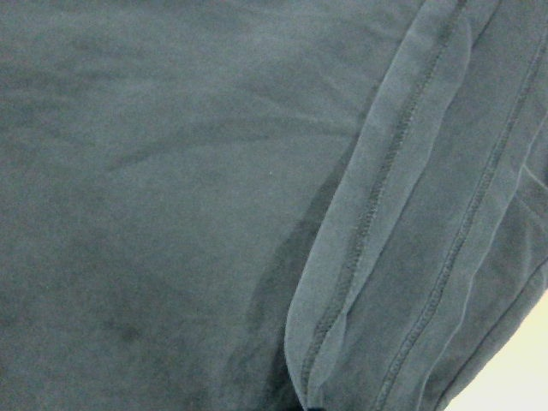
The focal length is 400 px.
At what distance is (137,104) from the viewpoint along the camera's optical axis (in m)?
0.169

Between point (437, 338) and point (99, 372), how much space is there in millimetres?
151

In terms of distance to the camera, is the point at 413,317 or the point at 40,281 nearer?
the point at 40,281

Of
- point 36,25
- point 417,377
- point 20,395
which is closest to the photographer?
point 20,395

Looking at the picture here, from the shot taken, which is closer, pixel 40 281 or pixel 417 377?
pixel 40 281

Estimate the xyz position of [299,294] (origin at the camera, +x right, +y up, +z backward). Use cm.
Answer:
(1.1, -4.0, -17.6)

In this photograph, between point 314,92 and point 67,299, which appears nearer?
point 67,299

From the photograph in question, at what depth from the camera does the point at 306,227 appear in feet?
0.604

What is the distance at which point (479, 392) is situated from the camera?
0.207 m

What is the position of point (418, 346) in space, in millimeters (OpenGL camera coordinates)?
(68, -68, -189)

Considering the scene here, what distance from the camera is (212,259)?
0.169 meters

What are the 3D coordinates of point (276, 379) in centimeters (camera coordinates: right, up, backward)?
(0.0, -7.6, -17.1)

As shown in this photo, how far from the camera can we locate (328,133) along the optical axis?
0.628ft

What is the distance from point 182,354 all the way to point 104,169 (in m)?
0.082

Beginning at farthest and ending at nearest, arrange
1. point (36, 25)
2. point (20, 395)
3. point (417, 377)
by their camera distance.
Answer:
point (417, 377) > point (36, 25) > point (20, 395)

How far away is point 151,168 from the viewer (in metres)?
0.167

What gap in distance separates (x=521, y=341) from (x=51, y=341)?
231mm

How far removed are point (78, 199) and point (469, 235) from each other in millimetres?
185

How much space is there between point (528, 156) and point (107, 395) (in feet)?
0.780

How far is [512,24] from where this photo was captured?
22.4cm

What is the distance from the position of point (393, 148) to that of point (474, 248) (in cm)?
6.7

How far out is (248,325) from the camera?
170 millimetres

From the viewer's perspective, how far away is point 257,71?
18.8cm
